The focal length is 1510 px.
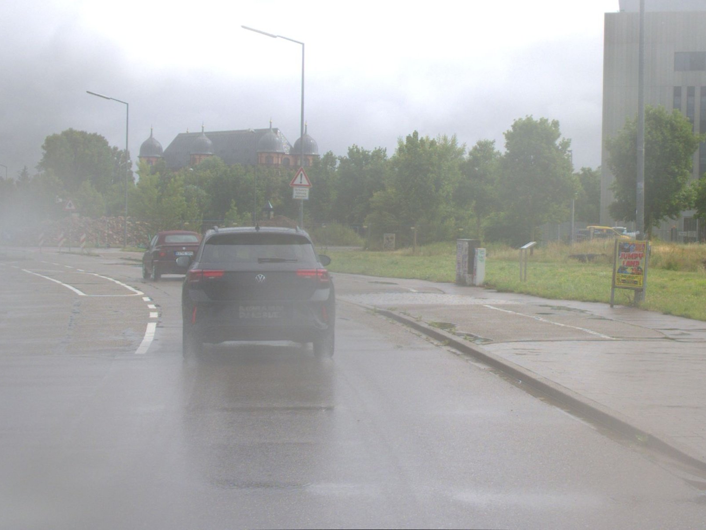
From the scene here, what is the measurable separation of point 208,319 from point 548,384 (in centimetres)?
407

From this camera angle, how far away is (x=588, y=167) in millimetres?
72983

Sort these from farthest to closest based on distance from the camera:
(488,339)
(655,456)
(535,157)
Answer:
(535,157) → (488,339) → (655,456)

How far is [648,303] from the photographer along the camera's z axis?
27.5 metres

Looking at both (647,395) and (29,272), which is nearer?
(647,395)

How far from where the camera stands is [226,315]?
16.6 meters

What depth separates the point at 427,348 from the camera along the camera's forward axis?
19245 mm

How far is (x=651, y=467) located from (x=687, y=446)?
621mm

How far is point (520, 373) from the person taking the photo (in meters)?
15.6

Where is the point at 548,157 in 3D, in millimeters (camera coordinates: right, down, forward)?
(9507, -5188, 73313)

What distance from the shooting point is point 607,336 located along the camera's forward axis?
19974 millimetres

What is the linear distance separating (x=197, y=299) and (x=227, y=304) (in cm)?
34

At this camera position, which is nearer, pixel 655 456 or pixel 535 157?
pixel 655 456

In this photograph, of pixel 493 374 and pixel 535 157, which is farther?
pixel 535 157

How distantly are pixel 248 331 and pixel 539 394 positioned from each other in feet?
12.4

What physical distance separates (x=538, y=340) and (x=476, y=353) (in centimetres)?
113

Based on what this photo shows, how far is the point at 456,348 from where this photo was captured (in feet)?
63.9

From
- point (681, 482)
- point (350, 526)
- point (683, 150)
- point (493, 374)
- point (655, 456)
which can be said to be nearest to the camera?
point (350, 526)

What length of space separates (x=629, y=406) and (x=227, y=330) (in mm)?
5392

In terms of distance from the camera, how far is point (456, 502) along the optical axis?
334 inches

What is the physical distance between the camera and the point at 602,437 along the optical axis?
11.2 m

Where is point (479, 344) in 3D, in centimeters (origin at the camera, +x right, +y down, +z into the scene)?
(157, 98, 1881)

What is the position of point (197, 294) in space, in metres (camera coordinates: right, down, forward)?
(-1.70, 0.32, 16.54)
